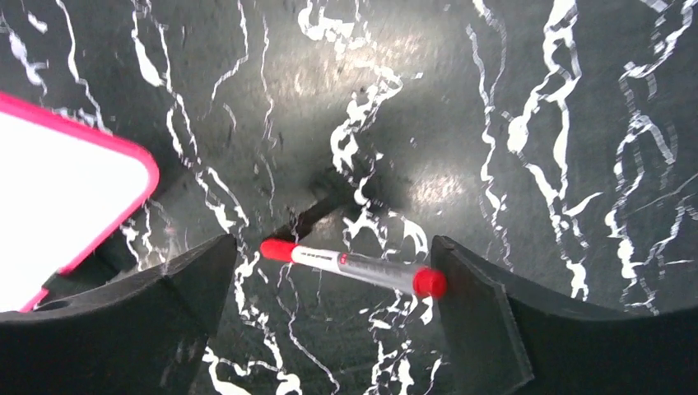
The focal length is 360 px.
[request] Quick one: depth of the spot at (11, 181) (mm)?
[reply] 156
[request] The spot at (11, 181) from the spot at (259, 225), distance (mm)?
[reply] 122
[request] Work out which of the spot at (259, 225) and the spot at (402, 45) is closer to the camera.
[reply] spot at (402, 45)
[request] Is the spot at (224, 230) or the spot at (121, 299) the nearer one?
[reply] spot at (121, 299)
[request] Q: distance between the spot at (224, 230) and the spot at (121, 299) (mm)?
[reply] 159
[request] How far back from the lens is the spot at (642, 213) (mm)?
[reply] 228
[request] the camera and the spot at (389, 85) less than 400 mm apart?
[reply] Yes.
